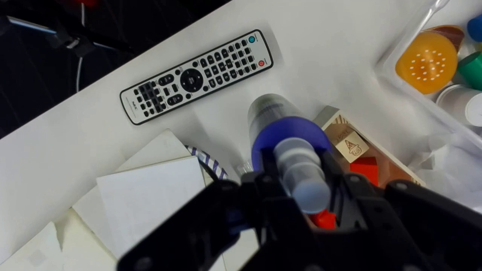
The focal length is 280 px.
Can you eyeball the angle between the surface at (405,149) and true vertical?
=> 90 deg.
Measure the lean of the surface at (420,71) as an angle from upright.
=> 80 deg.
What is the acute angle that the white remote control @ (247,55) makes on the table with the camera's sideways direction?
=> 23 deg.
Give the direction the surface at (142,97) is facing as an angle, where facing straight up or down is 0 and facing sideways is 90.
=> 2 deg.
